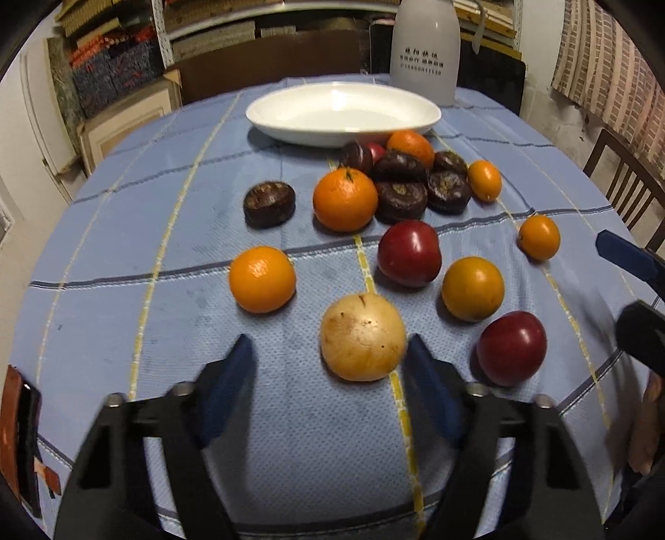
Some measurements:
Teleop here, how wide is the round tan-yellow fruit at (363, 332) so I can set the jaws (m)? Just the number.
0.039
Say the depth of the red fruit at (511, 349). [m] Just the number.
0.094
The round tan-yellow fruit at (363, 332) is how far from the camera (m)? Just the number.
0.104
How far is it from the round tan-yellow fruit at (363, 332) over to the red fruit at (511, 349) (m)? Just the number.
0.073
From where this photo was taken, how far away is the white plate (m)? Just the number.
0.319
